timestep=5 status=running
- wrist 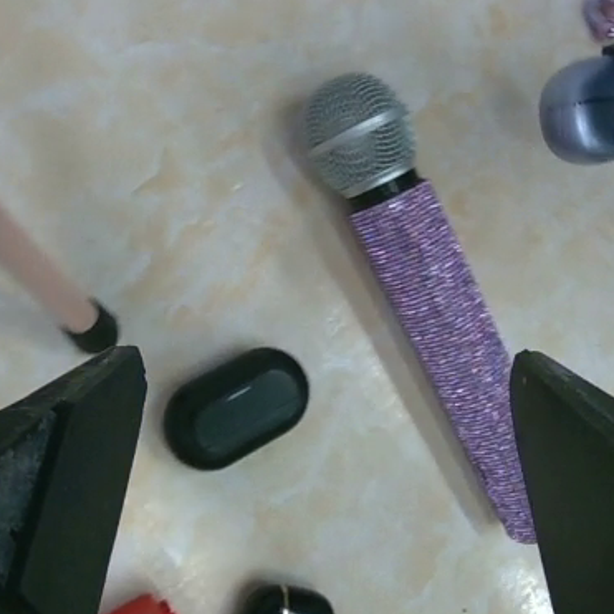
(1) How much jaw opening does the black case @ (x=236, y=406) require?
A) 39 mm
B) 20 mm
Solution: A)
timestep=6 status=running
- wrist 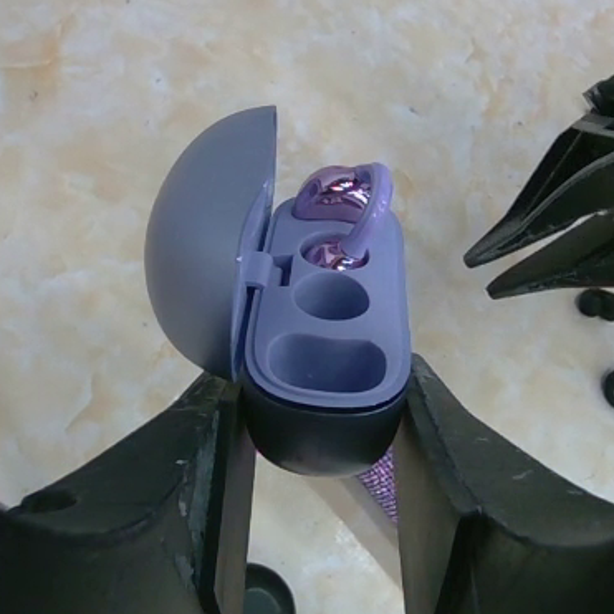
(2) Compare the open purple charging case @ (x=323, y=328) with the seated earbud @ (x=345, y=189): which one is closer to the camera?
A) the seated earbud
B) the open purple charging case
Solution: B)
